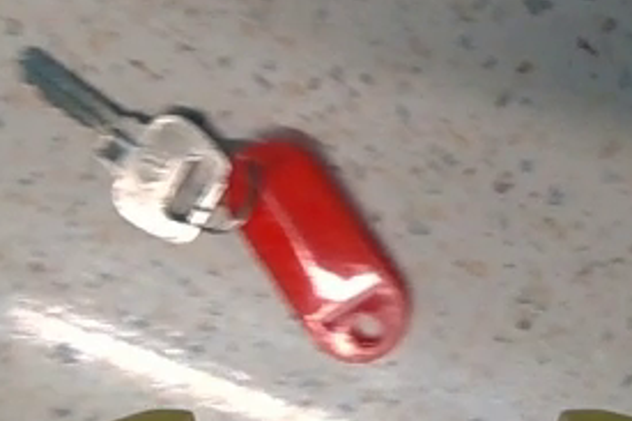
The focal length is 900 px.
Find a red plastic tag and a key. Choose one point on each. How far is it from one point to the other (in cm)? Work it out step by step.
Red plastic tag: pixel (325, 249), depth ≈ 17.9 cm
Key: pixel (171, 175), depth ≈ 18.7 cm
Gap across the image ≈ 3.5 cm
Depth gap = 18.7 - 17.9 = 0.8 cm
Distance = sqrt(gap across the image^2 + depth gap^2) = sqrt(3.5^2 + 0.8^2) = 3.6 cm
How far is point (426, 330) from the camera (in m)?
0.178
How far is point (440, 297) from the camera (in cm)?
17.7
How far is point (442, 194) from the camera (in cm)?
17.5
